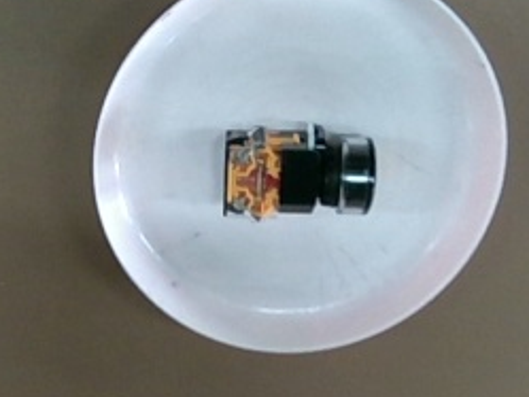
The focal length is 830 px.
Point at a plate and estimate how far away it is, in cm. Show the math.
Position in the image: (340, 43)
Endpoints: (94, 153), (504, 153)
Apparent span = 504 - 94 = 410 px
Physical span ≈ 18.4 cm
Distance from the camera = focal length · physical span / apparent span = 830 · 18.4 / 410 = 37.2 cm
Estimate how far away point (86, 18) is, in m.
0.36
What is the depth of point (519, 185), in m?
0.39
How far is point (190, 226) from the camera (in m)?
0.40
